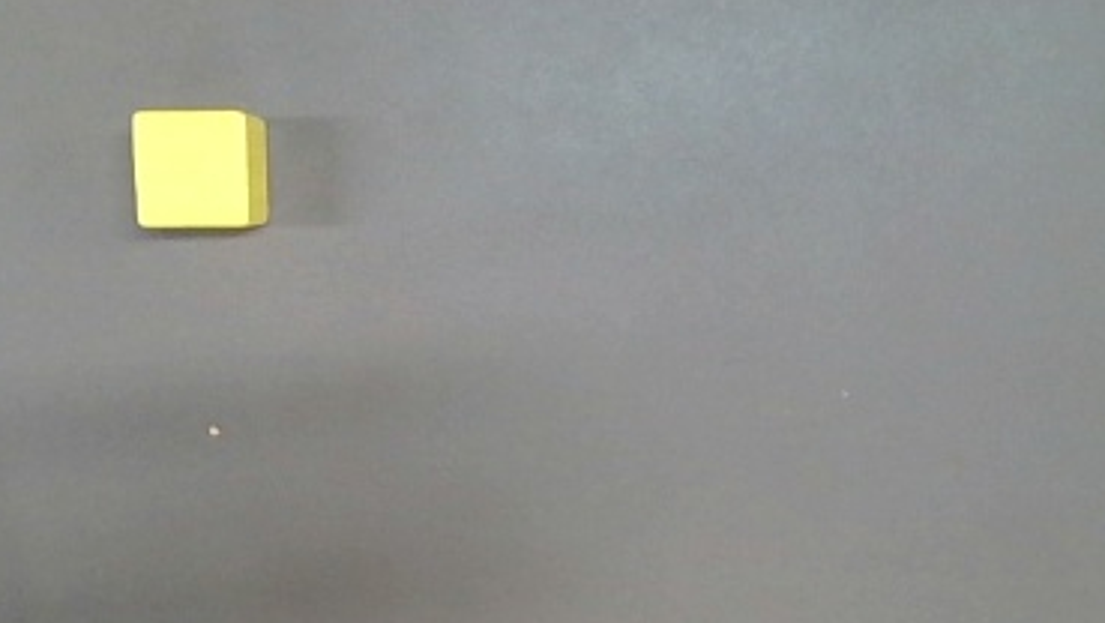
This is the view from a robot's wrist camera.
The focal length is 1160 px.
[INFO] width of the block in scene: 56 mm
